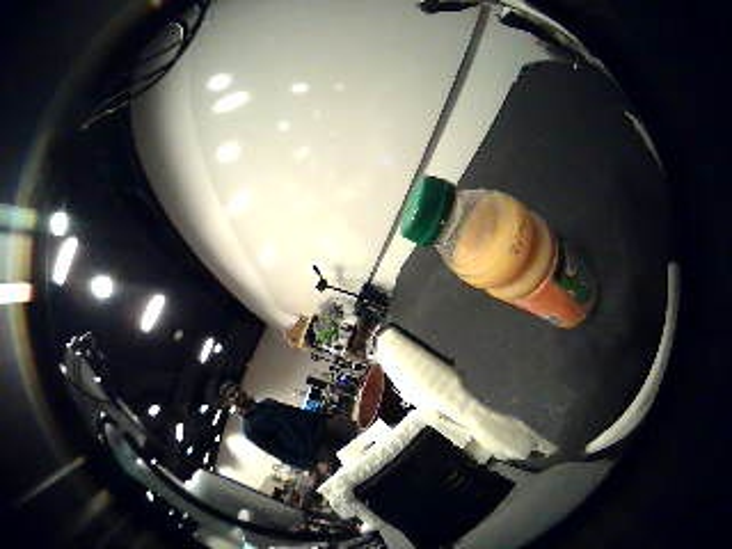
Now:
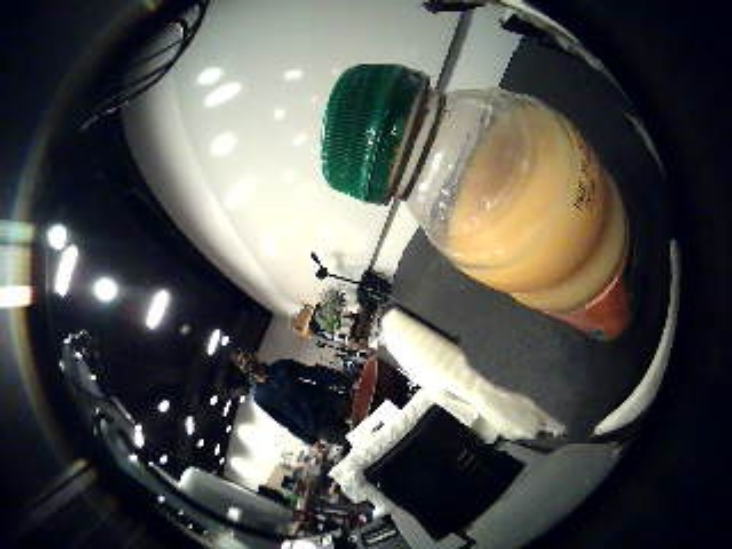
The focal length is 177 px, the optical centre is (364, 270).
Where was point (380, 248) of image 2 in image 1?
[380, 262]
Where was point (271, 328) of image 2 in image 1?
[264, 338]
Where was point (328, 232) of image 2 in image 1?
[328, 244]
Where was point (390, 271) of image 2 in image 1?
[389, 284]
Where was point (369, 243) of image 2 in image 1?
[369, 258]
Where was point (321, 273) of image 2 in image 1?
[321, 285]
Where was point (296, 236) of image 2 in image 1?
[296, 246]
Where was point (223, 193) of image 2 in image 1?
[227, 201]
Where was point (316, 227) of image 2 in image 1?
[318, 240]
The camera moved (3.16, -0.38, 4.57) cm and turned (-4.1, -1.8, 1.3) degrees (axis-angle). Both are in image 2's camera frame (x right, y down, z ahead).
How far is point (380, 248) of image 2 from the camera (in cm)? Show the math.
Same point in image 1: (380, 262)
Lens distortion: small
Without the rotation = (380, 262) rotated by (4.1, 1.8, -1.3) degrees = (385, 249)
Disparity in x = 385 - 380 = 5 px, too small to triangulate
Depth: about 107.4 cm
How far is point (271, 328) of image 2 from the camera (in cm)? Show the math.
Same point in image 1: (264, 338)
Lens distortion: too large to triangulate
Depth: about 592.5 cm
